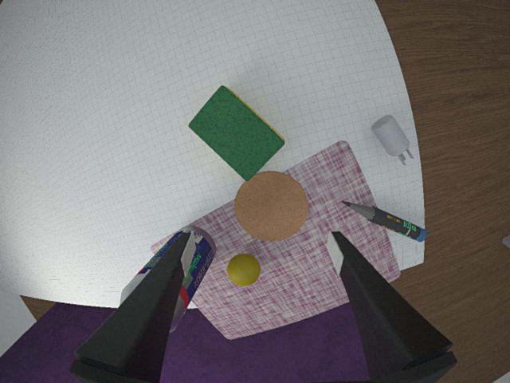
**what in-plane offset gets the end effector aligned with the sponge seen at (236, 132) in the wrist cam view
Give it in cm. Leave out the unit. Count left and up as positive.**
2.3, 4.3

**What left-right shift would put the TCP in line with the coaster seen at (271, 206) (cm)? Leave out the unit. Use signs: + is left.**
-1.6

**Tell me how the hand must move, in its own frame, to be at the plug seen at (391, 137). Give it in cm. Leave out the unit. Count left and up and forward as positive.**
-13.9, 4.9, 10.4

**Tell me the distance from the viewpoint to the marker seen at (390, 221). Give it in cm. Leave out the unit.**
25.5

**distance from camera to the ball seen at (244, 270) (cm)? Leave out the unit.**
27.8

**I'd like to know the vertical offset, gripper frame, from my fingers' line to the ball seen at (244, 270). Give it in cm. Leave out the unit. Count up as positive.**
-11.5

